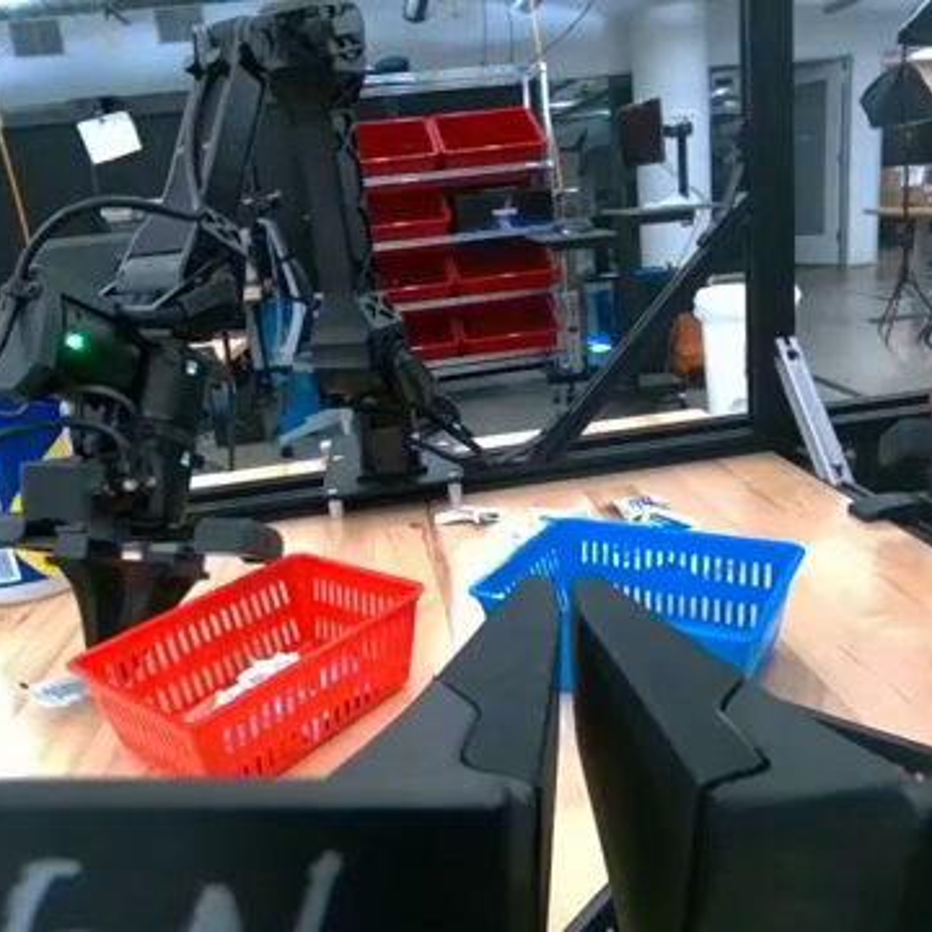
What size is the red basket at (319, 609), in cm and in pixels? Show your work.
Physical size ≈ 15.9 cm
Edges: (123, 742), (417, 595)
Size in the image = √((417 − 123)² + (742 − 595)²) = 329 px
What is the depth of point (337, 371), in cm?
69.6
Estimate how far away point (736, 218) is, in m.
0.76
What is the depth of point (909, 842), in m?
0.04
